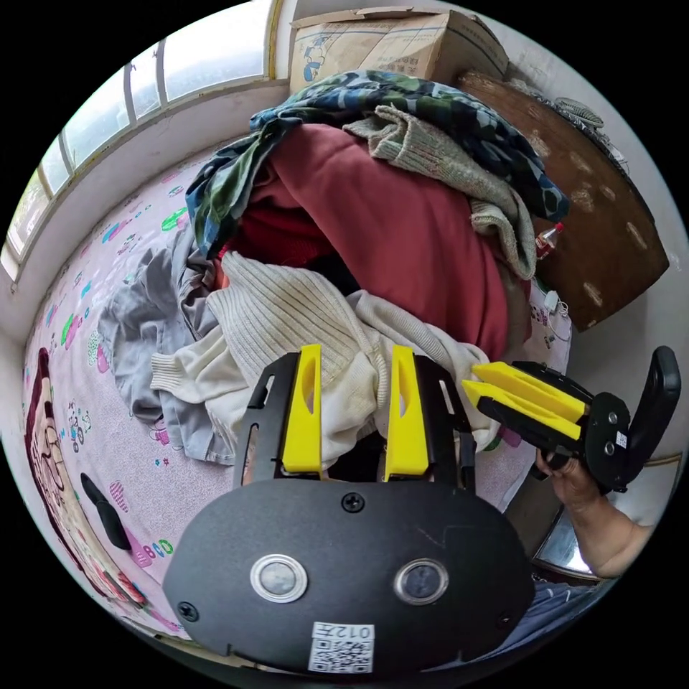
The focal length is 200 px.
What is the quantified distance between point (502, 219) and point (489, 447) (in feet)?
1.498

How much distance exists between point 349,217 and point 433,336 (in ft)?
0.528

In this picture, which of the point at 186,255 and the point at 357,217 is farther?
the point at 186,255

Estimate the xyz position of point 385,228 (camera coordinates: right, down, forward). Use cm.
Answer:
(3.9, -12.8, 19.0)

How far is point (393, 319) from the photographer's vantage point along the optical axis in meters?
0.228

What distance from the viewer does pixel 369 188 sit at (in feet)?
0.561

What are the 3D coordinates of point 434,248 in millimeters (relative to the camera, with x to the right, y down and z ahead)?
(93, -109, 191)

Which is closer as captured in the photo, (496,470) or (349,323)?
(349,323)

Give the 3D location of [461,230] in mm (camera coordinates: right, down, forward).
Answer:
(127, -134, 182)

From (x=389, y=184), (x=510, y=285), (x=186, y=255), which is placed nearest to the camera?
(x=389, y=184)

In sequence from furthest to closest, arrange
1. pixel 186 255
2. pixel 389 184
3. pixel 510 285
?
pixel 186 255 → pixel 510 285 → pixel 389 184

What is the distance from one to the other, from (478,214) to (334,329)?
212 mm

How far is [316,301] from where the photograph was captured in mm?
234

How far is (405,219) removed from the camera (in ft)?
0.600

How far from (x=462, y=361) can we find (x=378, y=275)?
0.138m

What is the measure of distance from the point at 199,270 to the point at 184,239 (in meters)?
0.104

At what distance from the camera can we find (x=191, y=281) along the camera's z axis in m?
0.276

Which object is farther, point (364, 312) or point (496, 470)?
point (496, 470)

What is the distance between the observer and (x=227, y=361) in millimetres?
265

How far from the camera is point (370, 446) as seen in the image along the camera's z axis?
350 millimetres

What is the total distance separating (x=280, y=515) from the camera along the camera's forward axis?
0.142 feet

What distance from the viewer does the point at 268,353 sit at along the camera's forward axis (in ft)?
0.787

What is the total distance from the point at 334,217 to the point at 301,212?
5.2 cm
